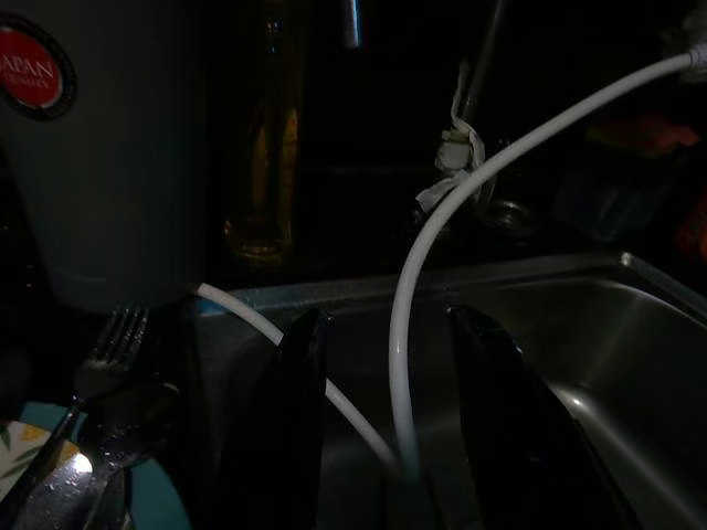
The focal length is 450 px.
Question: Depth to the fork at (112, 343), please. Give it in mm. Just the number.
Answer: 263

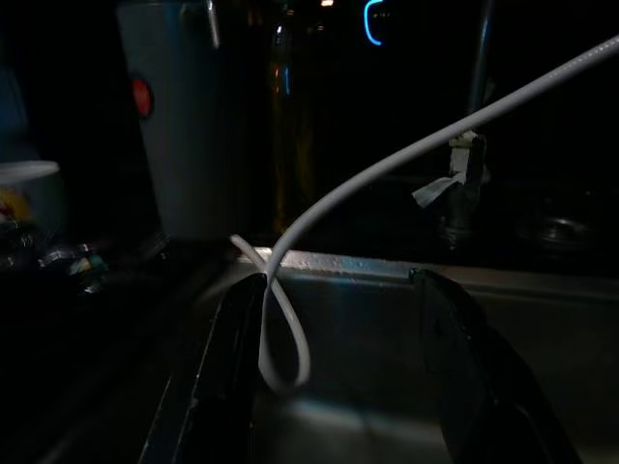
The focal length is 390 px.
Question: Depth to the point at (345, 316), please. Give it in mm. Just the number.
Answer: 434

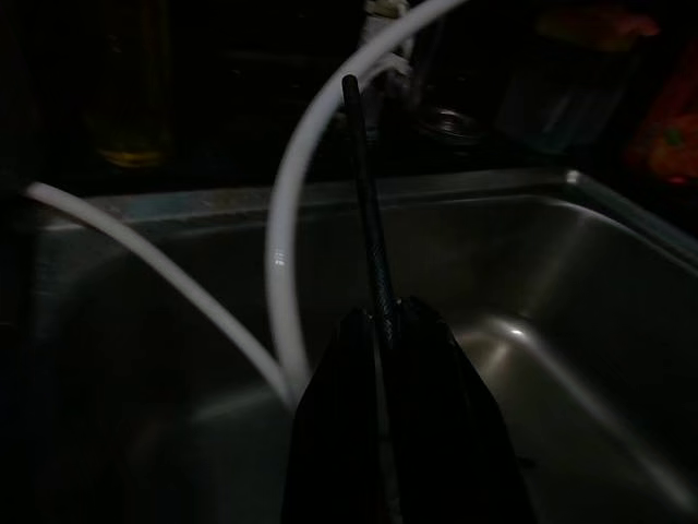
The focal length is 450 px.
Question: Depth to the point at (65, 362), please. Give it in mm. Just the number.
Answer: 231

